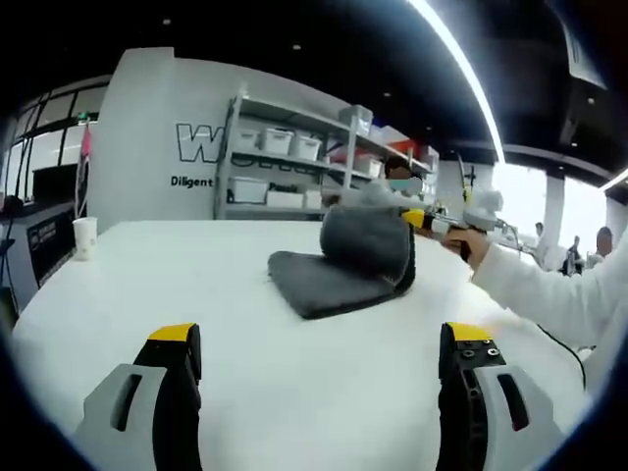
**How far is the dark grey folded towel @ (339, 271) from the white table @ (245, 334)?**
0.7 ft

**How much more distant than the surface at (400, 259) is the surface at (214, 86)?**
5.0 ft

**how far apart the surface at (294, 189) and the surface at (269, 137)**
3.6 ft

